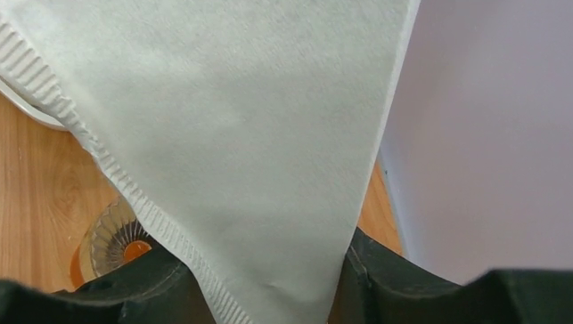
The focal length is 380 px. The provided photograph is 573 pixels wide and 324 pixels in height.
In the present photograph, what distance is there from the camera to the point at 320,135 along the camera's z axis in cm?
8.8

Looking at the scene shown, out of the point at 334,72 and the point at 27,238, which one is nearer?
the point at 334,72

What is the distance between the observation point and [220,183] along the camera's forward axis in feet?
0.294

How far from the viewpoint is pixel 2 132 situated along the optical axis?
42.1cm

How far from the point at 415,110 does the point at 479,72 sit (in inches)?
5.09

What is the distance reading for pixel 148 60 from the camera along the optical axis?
0.079 metres

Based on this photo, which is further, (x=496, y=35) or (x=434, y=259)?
(x=434, y=259)

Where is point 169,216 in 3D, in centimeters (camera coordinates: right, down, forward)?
(-2.9, 1.3, 9.3)

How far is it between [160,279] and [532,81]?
2.079ft

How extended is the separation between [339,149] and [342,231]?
0.86 inches

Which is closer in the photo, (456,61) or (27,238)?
(27,238)

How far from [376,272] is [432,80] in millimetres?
676

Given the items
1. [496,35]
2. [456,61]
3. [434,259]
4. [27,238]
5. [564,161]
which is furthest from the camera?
[434,259]

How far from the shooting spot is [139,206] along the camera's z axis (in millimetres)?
90

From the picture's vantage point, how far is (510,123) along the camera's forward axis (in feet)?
1.934

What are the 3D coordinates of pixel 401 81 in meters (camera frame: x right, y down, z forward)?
(0.220, -0.155, 0.744)

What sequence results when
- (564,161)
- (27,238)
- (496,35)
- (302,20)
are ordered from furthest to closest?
1. (496,35)
2. (564,161)
3. (27,238)
4. (302,20)

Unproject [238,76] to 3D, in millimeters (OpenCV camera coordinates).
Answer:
(-10, -18, 81)

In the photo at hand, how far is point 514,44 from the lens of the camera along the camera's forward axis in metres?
0.581

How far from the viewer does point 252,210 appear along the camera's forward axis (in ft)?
0.303

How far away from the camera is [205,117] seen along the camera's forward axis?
0.275 feet

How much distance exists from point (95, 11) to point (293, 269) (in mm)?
75

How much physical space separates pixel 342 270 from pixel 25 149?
0.461 meters
